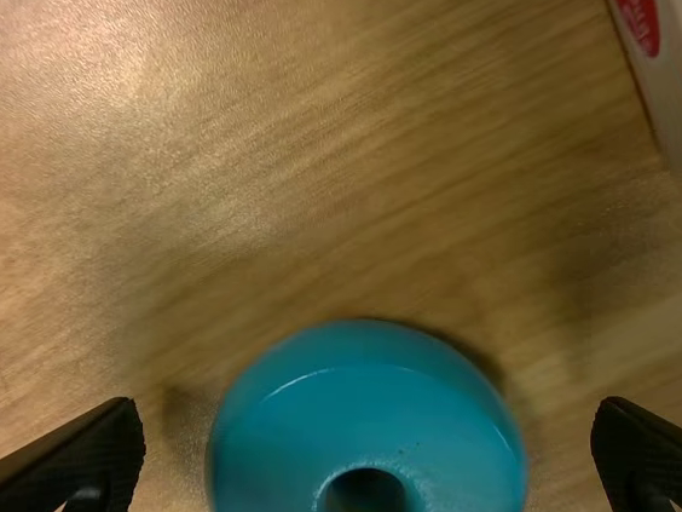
The surface at <402, 55> is less than 60 mm from camera, true?
no
The surface at <492, 274> is how far from the camera, in millimeters?
around 96 mm
What's the as-the-crow-flies distance from the surface at <503, 164> to the surface at <492, 274>, in millimeters?
around 22 mm
The surface at <513, 300> is how far from the camera, in millimeters?
around 97 mm
How far away from the viewer does the surface at <651, 247> sit, in millimeters?
around 94 mm
Give the depth of the surface at <503, 164> relative to the camera. (in millimeters)
around 91 mm
Depth of the surface at <242, 27> from the viewer, in millimeters?
around 87 mm
